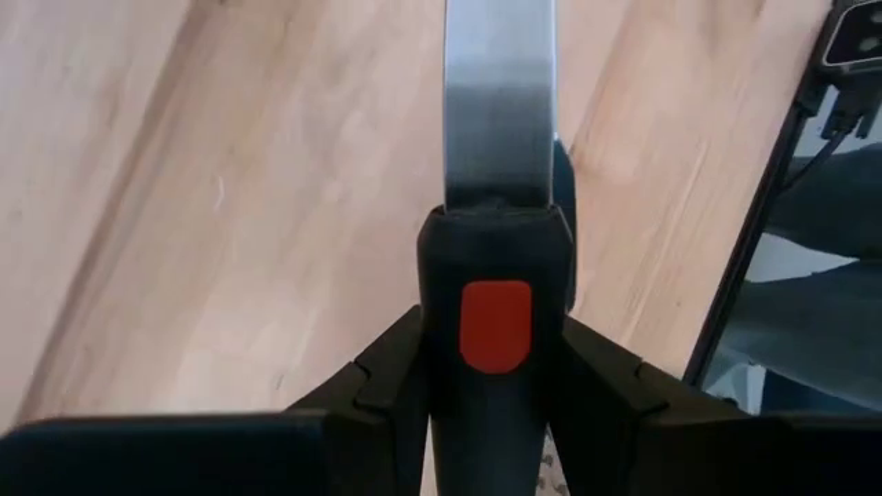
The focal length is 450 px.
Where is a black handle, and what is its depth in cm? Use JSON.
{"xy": [494, 254], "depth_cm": 7.2}
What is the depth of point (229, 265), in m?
0.187
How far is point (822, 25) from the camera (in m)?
0.298
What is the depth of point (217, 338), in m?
0.189
